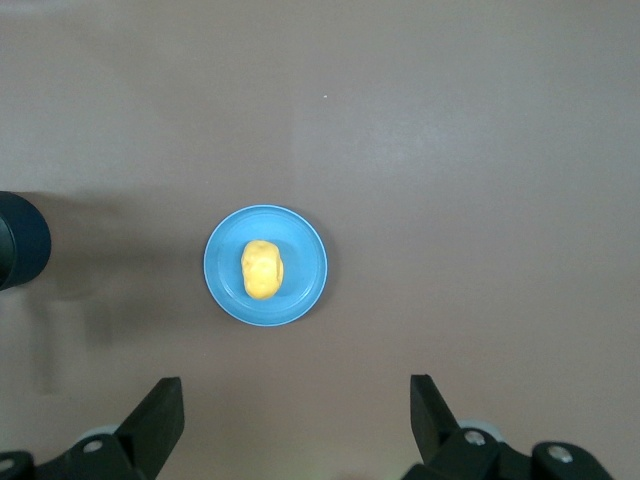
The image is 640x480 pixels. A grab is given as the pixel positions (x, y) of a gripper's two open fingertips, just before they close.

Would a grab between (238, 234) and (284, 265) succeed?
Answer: No

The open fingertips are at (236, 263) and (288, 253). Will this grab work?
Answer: Yes

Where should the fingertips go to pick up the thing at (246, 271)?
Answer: [[239, 270], [290, 267]]

